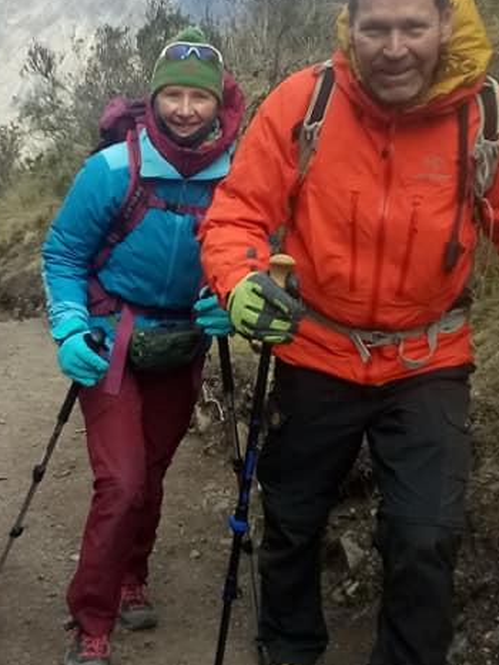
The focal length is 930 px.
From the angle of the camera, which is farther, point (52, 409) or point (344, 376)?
point (52, 409)

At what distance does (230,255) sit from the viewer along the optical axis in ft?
9.37

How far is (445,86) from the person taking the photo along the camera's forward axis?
283cm

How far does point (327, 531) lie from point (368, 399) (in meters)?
1.50

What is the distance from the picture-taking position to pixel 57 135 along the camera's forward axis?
51.8ft

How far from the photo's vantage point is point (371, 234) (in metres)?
2.87

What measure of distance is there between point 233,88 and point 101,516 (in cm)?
168

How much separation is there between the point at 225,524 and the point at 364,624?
4.02ft

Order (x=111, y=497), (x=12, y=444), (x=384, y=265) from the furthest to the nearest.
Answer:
(x=12, y=444)
(x=111, y=497)
(x=384, y=265)

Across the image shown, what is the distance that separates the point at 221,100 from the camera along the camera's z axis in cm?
348

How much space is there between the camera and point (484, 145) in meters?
2.93

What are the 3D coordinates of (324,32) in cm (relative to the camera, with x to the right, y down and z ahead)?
(75, -301, 919)

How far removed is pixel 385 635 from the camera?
318 centimetres

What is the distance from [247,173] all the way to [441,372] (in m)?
0.90

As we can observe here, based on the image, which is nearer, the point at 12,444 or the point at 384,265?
the point at 384,265

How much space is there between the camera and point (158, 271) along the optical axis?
3.42 meters

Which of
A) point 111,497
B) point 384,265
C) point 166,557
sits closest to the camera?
point 384,265

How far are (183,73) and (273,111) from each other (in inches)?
21.5

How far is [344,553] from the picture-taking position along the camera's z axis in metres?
4.30

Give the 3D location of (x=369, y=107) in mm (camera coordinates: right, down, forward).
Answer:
(369, -694, 2863)

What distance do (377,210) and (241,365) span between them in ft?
9.64

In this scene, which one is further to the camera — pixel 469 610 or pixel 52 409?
pixel 52 409

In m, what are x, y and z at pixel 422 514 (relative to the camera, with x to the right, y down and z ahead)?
(0.53, 0.56, 2.99)
